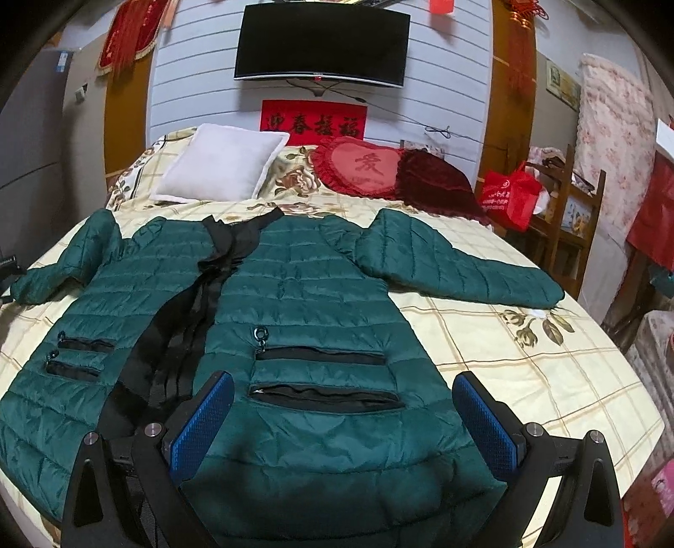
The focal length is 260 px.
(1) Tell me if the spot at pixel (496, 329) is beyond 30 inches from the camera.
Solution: No.
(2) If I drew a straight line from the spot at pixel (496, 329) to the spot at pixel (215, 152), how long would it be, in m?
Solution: Approximately 0.950 metres.
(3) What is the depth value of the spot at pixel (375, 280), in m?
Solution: Maybe 0.334 metres.
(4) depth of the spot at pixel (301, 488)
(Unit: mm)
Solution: Looks like 118 millimetres.
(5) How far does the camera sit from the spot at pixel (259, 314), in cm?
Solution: Looks like 25.1 centimetres.
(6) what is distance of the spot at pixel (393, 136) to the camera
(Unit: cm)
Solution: Maybe 104.7 centimetres.
